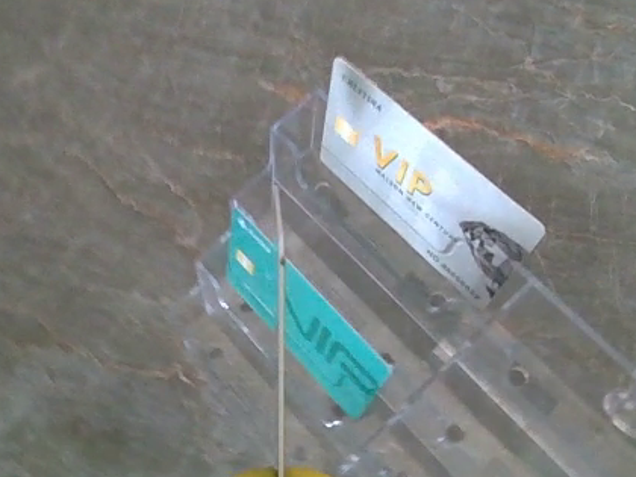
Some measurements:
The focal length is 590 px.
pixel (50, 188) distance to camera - 32 cm
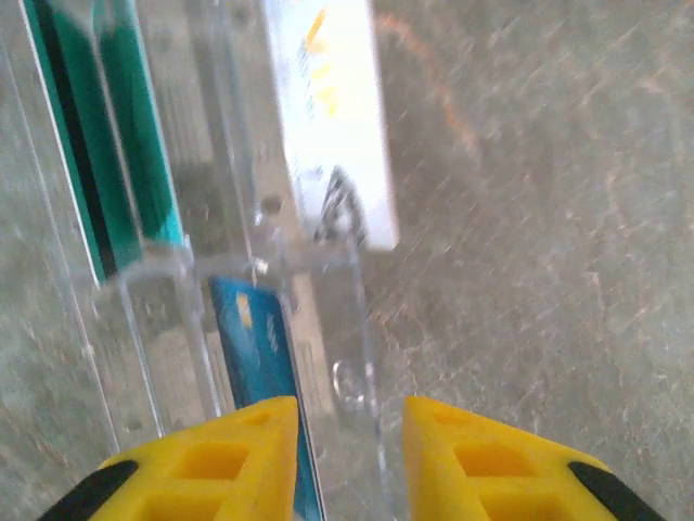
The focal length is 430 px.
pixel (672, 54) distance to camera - 30 cm
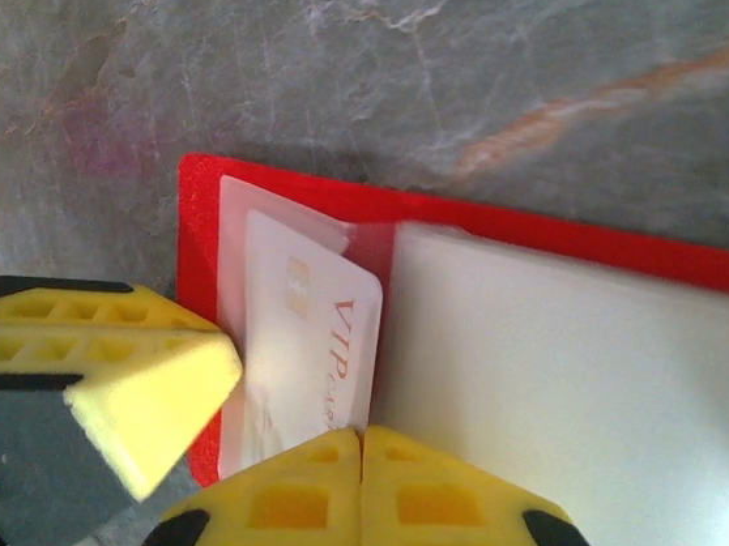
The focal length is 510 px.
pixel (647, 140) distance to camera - 8 cm
